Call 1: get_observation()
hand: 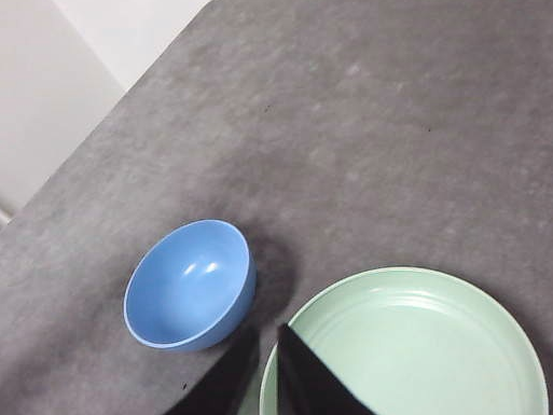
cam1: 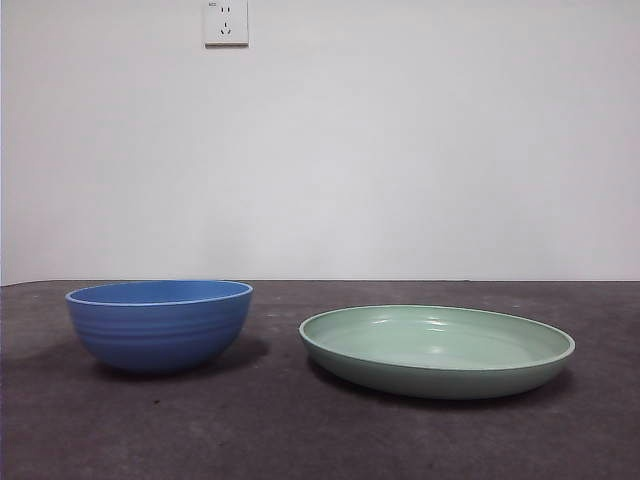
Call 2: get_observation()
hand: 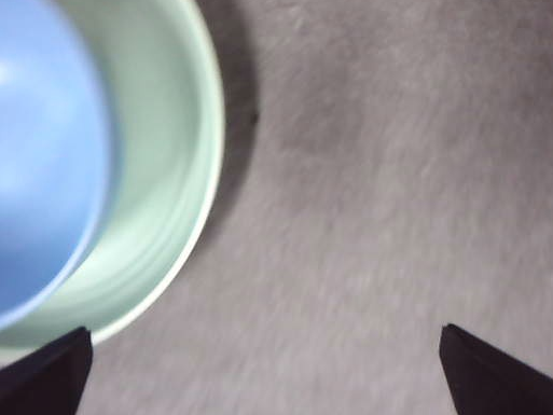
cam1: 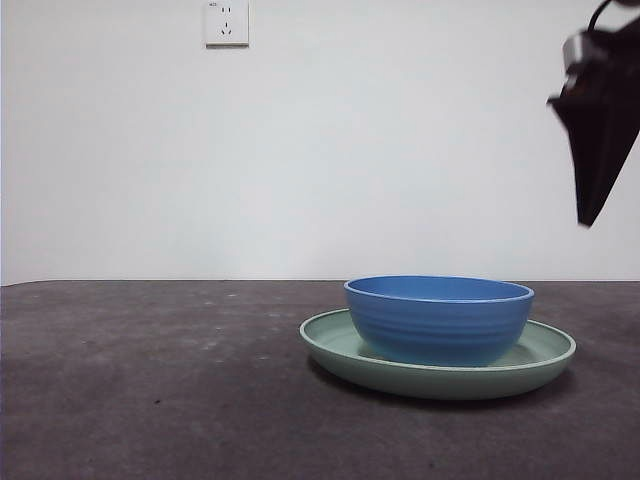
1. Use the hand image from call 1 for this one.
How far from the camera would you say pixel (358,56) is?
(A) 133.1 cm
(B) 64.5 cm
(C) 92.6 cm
(B)
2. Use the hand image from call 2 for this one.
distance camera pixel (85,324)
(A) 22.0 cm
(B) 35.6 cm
(A)
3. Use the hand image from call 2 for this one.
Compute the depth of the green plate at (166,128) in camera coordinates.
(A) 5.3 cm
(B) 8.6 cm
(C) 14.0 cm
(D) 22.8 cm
(D)
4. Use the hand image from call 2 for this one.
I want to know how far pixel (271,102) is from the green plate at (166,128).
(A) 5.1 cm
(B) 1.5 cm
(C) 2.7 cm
(A)
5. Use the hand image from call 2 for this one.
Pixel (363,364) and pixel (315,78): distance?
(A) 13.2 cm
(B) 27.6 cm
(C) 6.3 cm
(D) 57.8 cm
(A)
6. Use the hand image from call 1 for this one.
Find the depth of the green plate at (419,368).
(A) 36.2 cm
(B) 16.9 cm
(A)
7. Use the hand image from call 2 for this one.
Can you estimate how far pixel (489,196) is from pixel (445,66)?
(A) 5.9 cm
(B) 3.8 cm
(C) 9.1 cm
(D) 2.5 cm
(A)
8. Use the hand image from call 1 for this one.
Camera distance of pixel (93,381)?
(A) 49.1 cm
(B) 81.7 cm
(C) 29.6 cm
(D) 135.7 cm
(A)
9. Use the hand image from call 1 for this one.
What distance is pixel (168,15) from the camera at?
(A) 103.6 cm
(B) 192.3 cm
(A)
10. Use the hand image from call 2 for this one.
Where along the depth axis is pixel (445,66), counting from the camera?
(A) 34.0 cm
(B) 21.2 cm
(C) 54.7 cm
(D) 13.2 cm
(B)
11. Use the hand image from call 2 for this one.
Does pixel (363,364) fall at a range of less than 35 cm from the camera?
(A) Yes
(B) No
(A)
